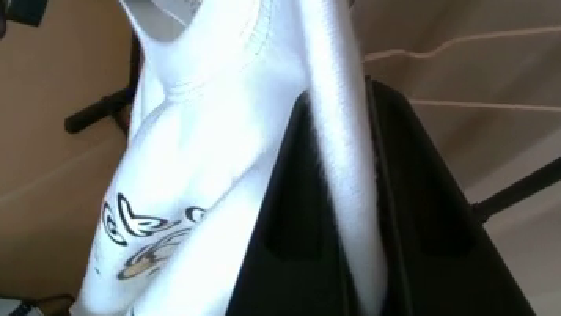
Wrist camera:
Question: Is pixel (93, 14) or is pixel (550, 35) the farther one from the camera?
Answer: Pixel (93, 14)

Question: Is pixel (547, 30) or is pixel (54, 158) the farther one from the camera?
Answer: Pixel (54, 158)

Question: Is pixel (492, 57) or is pixel (96, 47) the farther one from the camera?
Answer: Pixel (96, 47)

